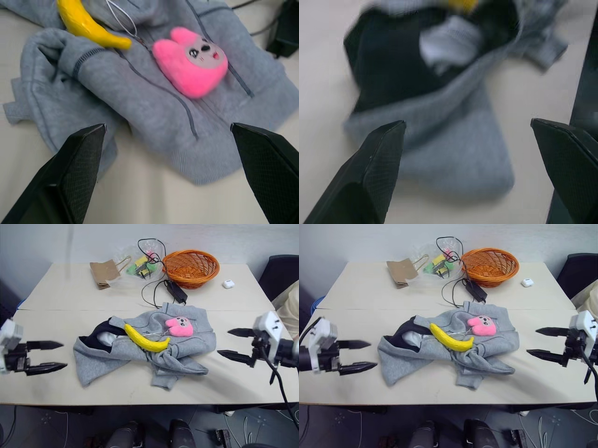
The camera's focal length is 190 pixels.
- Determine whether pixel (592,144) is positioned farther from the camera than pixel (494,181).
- no
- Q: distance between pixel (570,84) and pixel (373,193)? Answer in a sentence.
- The 3D distance between pixel (570,84) and pixel (373,193) comes to 327 mm.
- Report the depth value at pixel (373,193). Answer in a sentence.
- Along the camera's viewing axis, pixel (373,193) is 61 mm out.
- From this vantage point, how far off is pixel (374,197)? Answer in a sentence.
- The z-distance from the camera to pixel (374,197) is 61 mm.
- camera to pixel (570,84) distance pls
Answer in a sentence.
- Pixel (570,84) has a depth from the camera of 291 mm.
